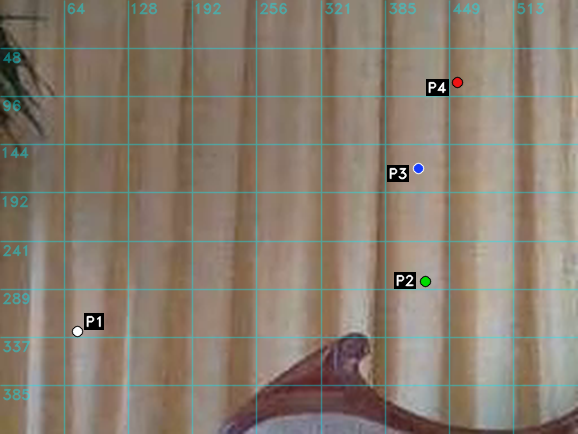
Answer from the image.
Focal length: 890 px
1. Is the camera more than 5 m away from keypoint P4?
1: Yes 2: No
2
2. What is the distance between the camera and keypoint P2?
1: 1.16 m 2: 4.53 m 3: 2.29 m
3
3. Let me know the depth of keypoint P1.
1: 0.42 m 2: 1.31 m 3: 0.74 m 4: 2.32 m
4
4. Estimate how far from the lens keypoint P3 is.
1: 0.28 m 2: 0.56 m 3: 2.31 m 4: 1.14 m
3
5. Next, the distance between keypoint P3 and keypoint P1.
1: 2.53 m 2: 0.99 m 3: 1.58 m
2
